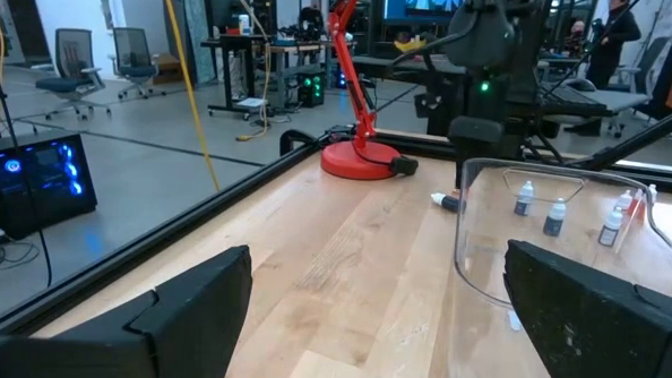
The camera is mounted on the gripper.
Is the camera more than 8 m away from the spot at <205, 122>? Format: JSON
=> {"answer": false}
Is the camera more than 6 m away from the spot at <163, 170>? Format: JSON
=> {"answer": false}
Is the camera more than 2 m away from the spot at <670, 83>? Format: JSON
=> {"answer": true}
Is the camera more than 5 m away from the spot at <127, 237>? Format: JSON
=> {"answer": false}
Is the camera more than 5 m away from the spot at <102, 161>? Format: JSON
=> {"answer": false}
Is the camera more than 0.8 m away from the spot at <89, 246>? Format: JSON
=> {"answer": true}
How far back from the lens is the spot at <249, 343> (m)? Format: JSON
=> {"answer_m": 0.30}
